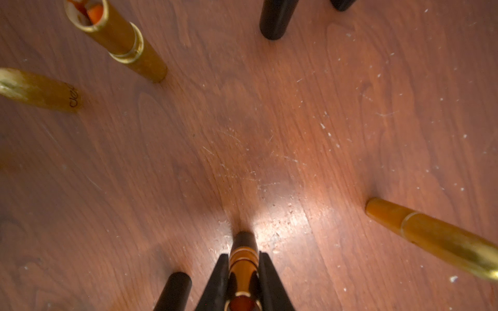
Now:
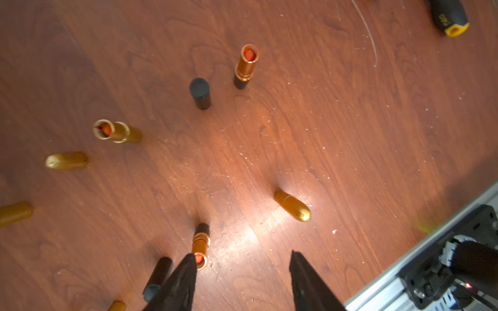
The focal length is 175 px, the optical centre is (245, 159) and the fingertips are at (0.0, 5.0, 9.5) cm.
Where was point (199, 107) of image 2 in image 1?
[265, 35]
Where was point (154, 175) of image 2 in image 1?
[178, 141]
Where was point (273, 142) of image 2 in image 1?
[380, 114]
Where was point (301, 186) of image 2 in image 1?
[412, 195]
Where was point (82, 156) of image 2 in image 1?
[69, 91]
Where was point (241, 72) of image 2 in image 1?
out of view
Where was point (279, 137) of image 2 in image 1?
[392, 106]
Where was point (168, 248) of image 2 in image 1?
[187, 260]
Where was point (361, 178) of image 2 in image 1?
out of view
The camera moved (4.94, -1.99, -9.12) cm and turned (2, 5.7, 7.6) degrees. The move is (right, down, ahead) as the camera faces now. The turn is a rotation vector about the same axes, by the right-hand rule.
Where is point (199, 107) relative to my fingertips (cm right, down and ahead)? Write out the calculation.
Same point in image 1: (265, 35)
Lens distortion: small
Without the rotation = (265, 35) rotated by (-2, -5.7, -7.6) degrees = (232, 44)
Shift in y = 44 - 107 = -63 px
Pixels from centre = 44 - 159 = -115 px
Depth = (focal length · move down - pixels from centre · move ahead) / shift = (175 · (-1.99) - (-115) · (-9.12)) / (-63) = (-348.25 - 1048.8) / (-63) = -1397.05 / (-63) = 22.2 cm
Right of the camera ≈ -5.8 cm
Down from the camera ≈ -6.2 cm
Offset = (right, down, depth) - fingertips = (-5.8, -6.2, 22.2) - (0.0, 5.0, 9.5) = (-5.8, -11.2, 12.7) cm
Between the fingers? no
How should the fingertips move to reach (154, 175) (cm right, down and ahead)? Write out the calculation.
Same point in image 1: (178, 141)
Lens distortion: small, but non-square pixels can throw off triangulation
Depth ≈ 21.9 cm
Right of the camera ≈ -11.4 cm
Down from the camera ≈ 1.8 cm
Offset = (right, down, depth) - fingertips = (-11.4, 1.8, 21.9) - (0.0, 5.0, 9.5) = (-11.4, -3.2, 12.4) cm
Between the fingers? no
